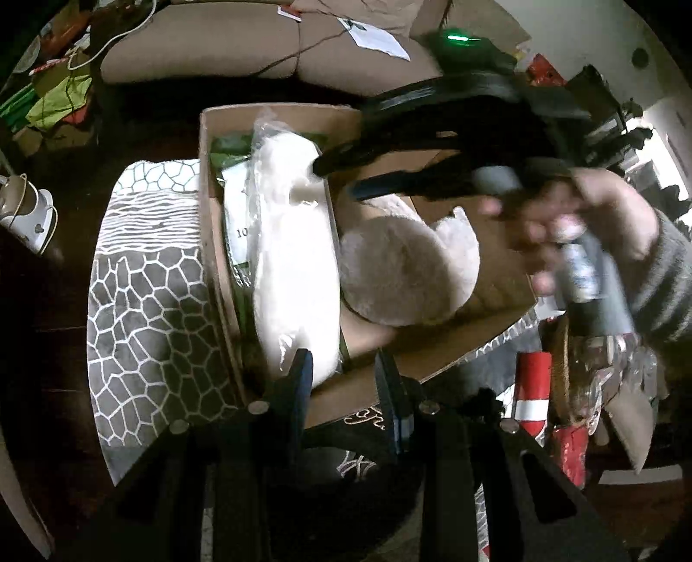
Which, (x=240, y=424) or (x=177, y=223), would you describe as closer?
(x=240, y=424)

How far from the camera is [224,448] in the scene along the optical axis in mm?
56

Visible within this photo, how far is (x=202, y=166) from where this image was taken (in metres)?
0.184

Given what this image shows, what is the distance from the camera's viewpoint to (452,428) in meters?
0.069

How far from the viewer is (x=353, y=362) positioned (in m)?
0.319

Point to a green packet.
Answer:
(229, 151)

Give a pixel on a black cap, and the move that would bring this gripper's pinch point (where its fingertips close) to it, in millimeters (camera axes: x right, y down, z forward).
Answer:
(359,454), offset (19, 175, 162)

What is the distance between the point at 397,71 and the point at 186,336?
0.899m

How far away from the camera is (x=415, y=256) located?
27.3 cm

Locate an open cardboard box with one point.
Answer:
(211,241)

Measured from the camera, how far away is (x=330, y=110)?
0.236m

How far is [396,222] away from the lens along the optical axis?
27.8cm

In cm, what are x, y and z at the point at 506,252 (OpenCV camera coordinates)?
(19.5, -4.4, 27.9)

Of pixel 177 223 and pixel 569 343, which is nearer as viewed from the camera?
pixel 177 223

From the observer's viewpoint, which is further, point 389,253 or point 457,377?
point 457,377

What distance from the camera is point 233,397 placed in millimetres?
263

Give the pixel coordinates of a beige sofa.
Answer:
(259,47)

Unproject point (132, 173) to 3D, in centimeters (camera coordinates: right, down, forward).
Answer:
(-30.3, -16.4, 26.5)

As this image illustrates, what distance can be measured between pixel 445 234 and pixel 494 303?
11.1 cm

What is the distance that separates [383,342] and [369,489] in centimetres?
19.3

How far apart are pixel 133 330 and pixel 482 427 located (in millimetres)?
333
